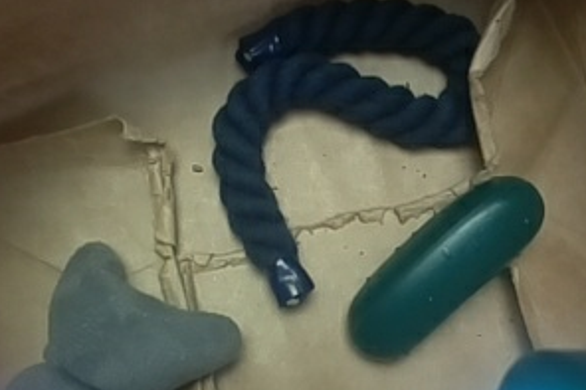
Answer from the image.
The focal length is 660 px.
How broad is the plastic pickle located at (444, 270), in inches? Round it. 1 in
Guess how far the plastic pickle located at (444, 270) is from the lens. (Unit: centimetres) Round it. 19 cm
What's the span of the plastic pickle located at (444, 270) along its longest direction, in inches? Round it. 3 in
